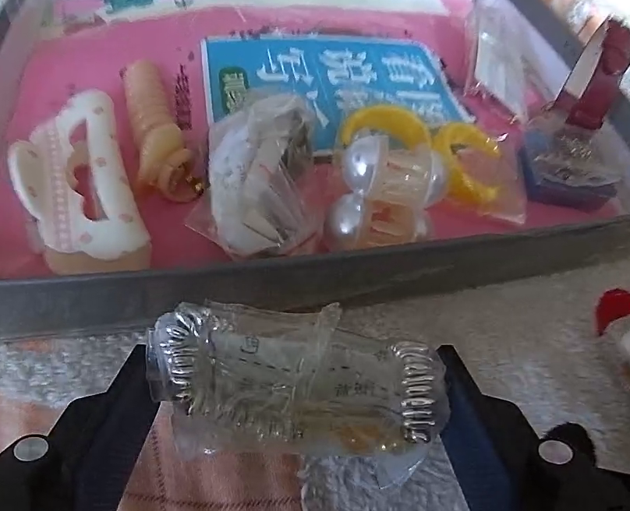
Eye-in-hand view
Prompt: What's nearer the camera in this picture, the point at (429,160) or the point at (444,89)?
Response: Going with the point at (429,160).

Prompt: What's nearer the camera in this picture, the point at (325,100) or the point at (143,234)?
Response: Going with the point at (143,234).

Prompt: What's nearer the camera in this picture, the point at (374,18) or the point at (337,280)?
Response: Going with the point at (337,280).

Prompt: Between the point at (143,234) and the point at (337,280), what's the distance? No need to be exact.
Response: Around 0.06 m.

